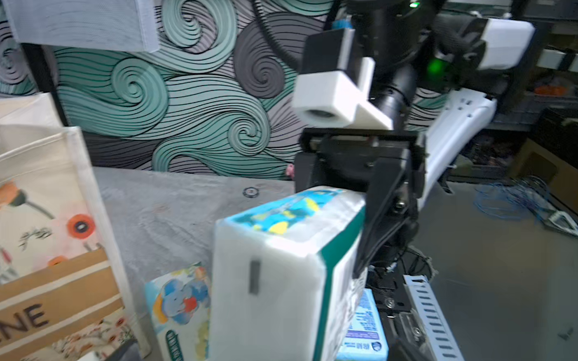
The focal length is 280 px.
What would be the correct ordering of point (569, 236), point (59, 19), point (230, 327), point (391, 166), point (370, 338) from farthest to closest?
point (569, 236), point (59, 19), point (370, 338), point (391, 166), point (230, 327)

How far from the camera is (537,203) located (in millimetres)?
716

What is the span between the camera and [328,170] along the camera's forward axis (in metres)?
0.240

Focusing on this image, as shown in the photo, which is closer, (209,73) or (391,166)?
(391,166)

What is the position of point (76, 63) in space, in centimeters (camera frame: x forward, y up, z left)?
(63.6, 26.5, 51.7)

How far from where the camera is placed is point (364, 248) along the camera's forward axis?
0.184m

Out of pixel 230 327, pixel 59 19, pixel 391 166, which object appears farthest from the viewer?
pixel 59 19

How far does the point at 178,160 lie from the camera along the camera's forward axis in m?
0.772

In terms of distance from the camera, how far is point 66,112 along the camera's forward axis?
2.260ft

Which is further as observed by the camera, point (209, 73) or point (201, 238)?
point (209, 73)

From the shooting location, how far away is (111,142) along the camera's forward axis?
28.92 inches

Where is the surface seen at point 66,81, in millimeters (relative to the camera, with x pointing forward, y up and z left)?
(653, 232, 559)

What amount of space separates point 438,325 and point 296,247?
1.428 feet

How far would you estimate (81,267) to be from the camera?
0.884ft

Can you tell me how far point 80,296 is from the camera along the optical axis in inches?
11.02

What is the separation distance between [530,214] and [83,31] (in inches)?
41.09

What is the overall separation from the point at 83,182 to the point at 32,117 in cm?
7.8

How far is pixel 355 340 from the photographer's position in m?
0.342

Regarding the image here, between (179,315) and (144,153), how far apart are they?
1.794ft

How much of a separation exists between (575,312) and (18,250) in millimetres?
762

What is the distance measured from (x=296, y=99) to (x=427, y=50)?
0.172m

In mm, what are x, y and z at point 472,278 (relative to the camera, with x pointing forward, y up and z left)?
(518, -163, -323)

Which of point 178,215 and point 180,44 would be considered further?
point 180,44
